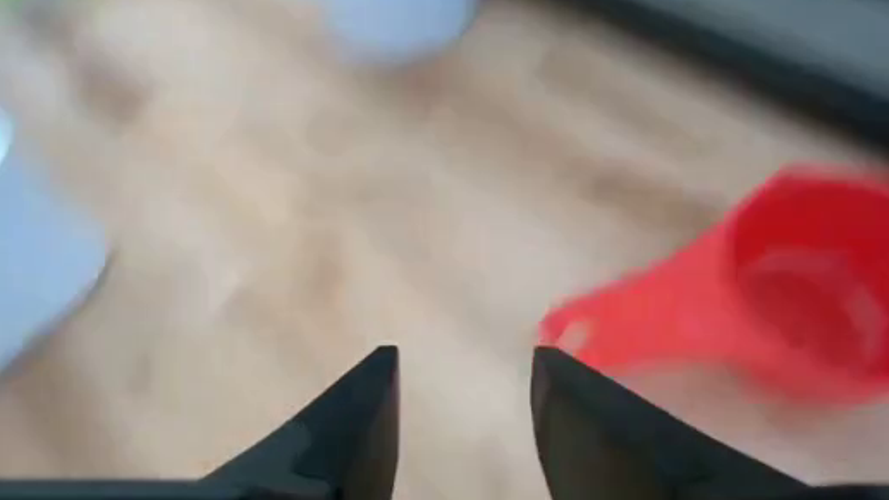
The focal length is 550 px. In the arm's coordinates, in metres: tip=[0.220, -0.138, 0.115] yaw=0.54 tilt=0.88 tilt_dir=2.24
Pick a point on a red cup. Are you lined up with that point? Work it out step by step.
Red cup: at (807, 298)
Where the gripper would land if it went straight down: (494, 479)
Gap right in the picture ≈ 0.132 m
Gap up in the picture ≈ 0.065 m
Picture right, in the arm's axes = (cos(yaw), sin(yaw)) = (cos(0.54), sin(0.54)) = (0.858, 0.514)
Picture up, in the arm's axes = (-sin(yaw), cos(yaw)) = (-0.514, 0.858)
Move = gap right × picture right + gap up × picture up = 0.132 × (0.858, 0.514) + 0.065 × (-0.514, 0.858) = (0.080, 0.124) m
New position = tip + move = (0.220, -0.138) + (0.080, 0.124) = (0.300, -0.014) m
Distance to move = √(0.080² + 0.124²) = 0.148 m
Lined up (within 0.02 m)? 0.148 ≥ 0.02, so no
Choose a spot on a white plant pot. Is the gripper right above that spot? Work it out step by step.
White plant pot: at (398, 6)
Where the gripper would land if it went straight down: (494, 479)
Gap right in the picture ≈ -0.031 m
Gap up in the picture ≈ 0.226 m
Picture right, in the arm's axes = (cos(yaw), sin(yaw)) = (cos(0.54), sin(0.54)) = (0.858, 0.514)
Picture up, in the arm's axes = (-sin(yaw), cos(yaw)) = (-0.514, 0.858)
Move = gap right × picture right + gap up × picture up = -0.031 × (0.858, 0.514) + 0.226 × (-0.514, 0.858) = (-0.143, 0.178) m
New position = tip + move = (0.220, -0.138) + (-0.143, 0.178) = (0.077, 0.040) m
Distance to move = √((-0.143)² + 0.178²) = 0.228 m
Lined up (within 0.02 m)? 0.228 ≥ 0.02, so no
